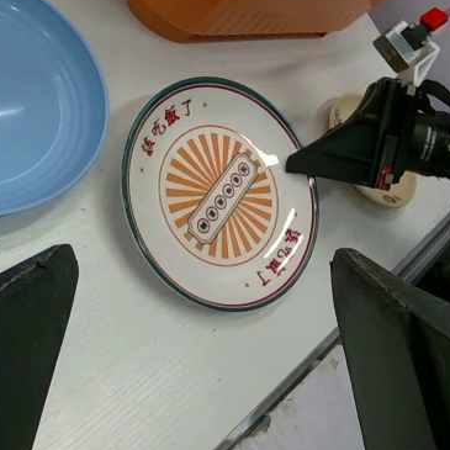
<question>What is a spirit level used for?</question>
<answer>It is used to check whether a surface is perfectly horizontal or vertical.</answer>
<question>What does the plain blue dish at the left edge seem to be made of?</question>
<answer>Plastic</answer>
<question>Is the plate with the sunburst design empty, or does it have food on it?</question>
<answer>Empty</answer>
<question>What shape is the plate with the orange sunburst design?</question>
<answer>The plate is round.</answer>
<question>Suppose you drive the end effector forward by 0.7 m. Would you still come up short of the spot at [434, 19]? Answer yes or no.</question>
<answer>no</answer>
